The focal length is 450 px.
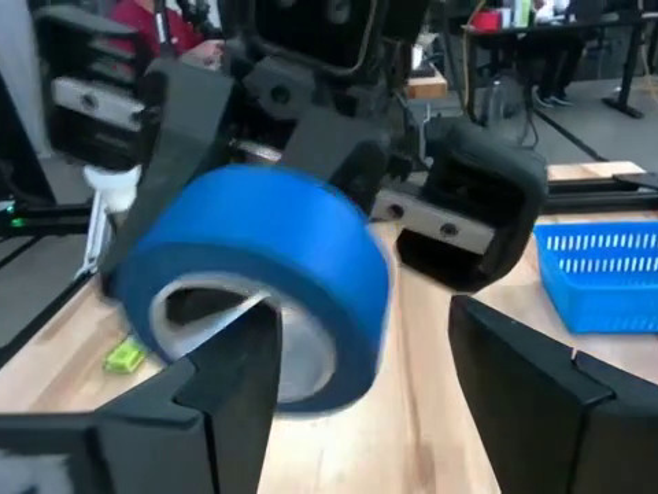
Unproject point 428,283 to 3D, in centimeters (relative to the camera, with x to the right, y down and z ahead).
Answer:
(10.4, 3.8, 46.9)

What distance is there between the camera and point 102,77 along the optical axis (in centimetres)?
16.9

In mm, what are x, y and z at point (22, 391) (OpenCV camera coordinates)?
(-263, 124, 382)

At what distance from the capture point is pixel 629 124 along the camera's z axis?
3413 mm

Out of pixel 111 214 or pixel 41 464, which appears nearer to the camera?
pixel 41 464

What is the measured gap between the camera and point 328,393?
0.330 feet

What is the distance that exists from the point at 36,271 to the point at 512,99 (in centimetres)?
337.1

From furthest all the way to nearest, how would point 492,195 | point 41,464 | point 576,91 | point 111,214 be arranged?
point 576,91 > point 111,214 > point 492,195 > point 41,464

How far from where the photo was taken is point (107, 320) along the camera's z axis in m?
0.464

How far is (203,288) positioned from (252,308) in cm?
1.1

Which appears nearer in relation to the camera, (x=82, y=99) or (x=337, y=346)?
(x=337, y=346)

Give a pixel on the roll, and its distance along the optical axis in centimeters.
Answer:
(257,291), 8.6 centimeters

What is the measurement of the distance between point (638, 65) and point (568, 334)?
4.624 m

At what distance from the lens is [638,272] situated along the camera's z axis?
0.444m

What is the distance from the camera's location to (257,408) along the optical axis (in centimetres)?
8.2

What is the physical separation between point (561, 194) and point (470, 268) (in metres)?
0.520

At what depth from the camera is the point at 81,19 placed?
0.157 meters

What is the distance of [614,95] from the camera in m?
3.917
